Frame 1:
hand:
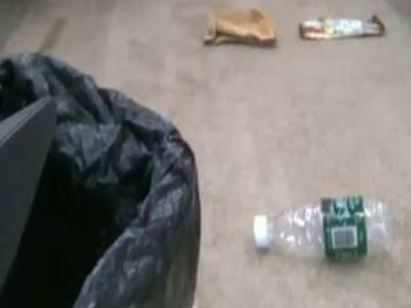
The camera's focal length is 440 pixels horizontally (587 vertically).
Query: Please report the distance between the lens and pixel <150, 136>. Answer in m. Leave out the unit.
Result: 0.316
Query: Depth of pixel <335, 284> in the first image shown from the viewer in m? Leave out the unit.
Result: 0.586
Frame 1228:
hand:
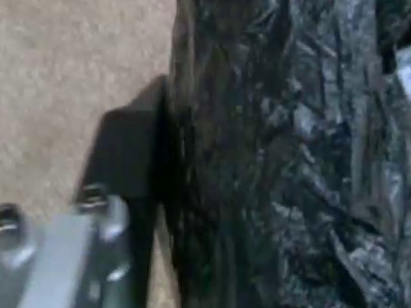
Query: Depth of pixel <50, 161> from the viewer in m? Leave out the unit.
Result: 0.309
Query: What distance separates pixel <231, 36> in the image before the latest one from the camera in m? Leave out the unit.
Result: 1.115
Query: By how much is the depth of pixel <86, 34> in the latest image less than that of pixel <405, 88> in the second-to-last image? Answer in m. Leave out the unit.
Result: 0.569
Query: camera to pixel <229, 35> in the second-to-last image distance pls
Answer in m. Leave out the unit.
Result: 1.117
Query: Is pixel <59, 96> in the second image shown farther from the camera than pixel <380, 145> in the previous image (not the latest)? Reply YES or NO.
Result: NO
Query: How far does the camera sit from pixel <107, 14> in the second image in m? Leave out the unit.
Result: 0.346
